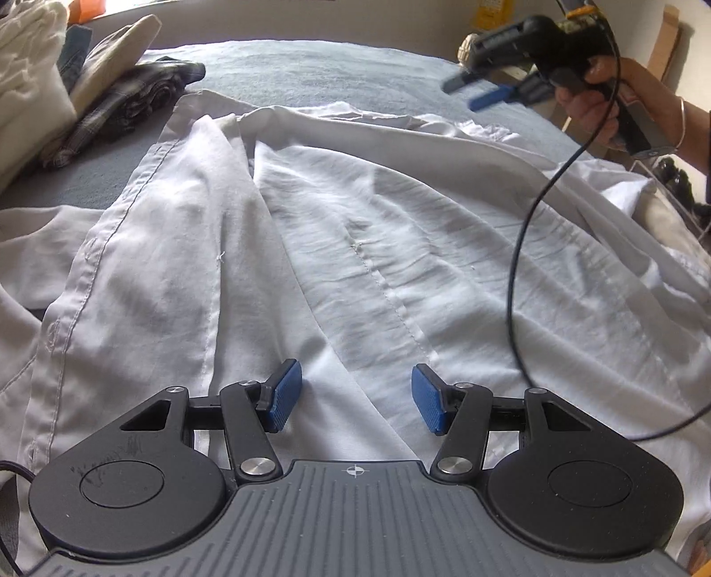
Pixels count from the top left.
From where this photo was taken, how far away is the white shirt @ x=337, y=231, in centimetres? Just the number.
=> 21.8
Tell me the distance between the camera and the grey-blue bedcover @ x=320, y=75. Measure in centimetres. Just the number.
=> 46.9
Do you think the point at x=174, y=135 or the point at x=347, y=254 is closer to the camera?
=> point at x=347, y=254
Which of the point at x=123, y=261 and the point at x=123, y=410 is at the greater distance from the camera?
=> point at x=123, y=261
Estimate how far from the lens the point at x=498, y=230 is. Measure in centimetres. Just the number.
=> 26.6
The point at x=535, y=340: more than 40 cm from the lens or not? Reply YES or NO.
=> NO.
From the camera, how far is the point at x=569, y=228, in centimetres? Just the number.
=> 28.3
